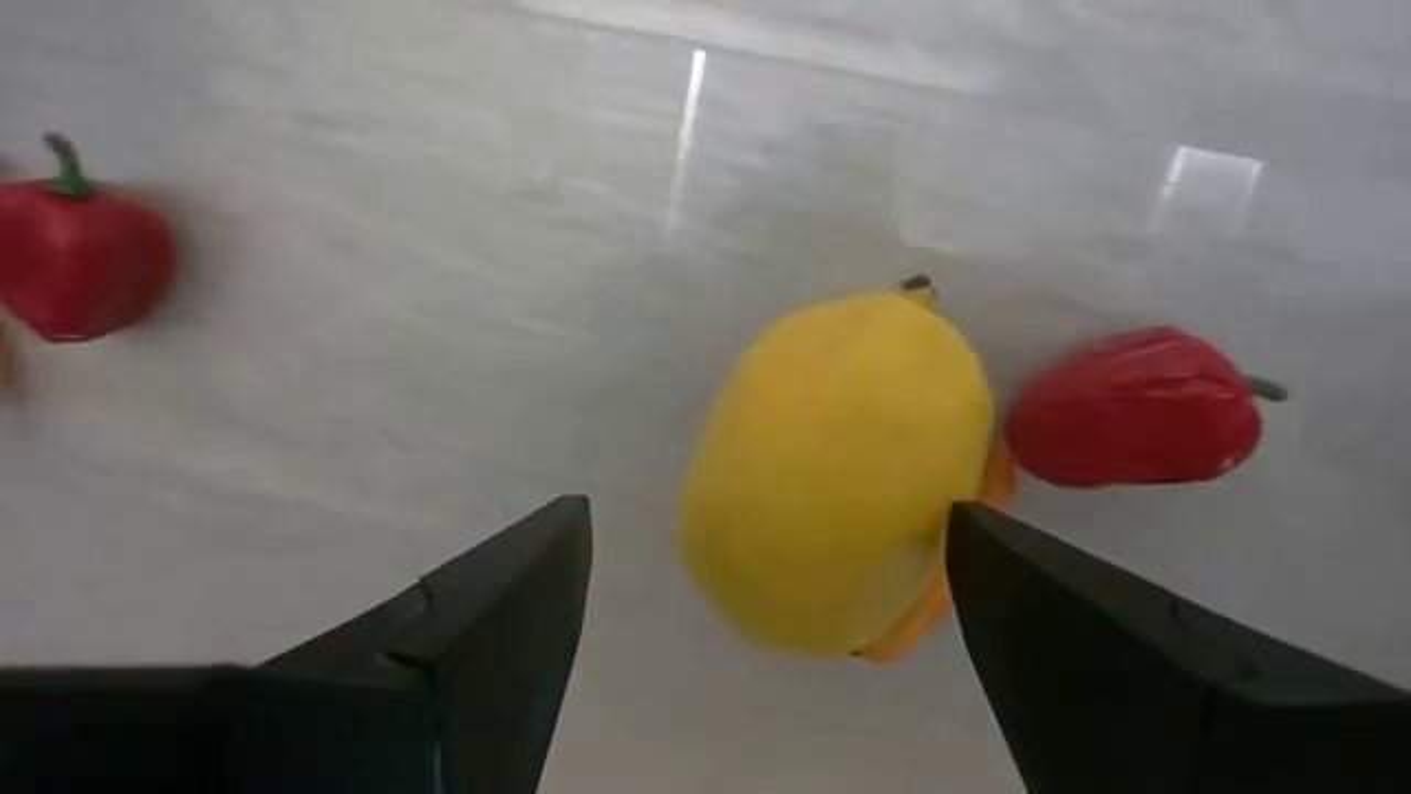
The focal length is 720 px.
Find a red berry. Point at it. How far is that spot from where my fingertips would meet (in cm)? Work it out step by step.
Where the fingertips would meet: pixel (776, 523), depth ≈ 10.9 cm
Red berry: pixel (1132, 413), depth ≈ 13.0 cm
Ahead = object depth - fingertip depth = 13.0 - 10.9 = 2.1 cm
Right of the fingertips ≈ 6.7 cm
Down from the fingertips ≈ -1.6 cm
Total distance = √(ahead² + right² + down²) = √(2.1² + 6.7² + (-1.6)²) = 7.2 cm
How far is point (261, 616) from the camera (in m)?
0.195
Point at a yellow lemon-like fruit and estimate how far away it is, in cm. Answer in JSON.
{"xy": [834, 477], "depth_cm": 11.5}
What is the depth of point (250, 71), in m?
0.155
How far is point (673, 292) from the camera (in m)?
0.156
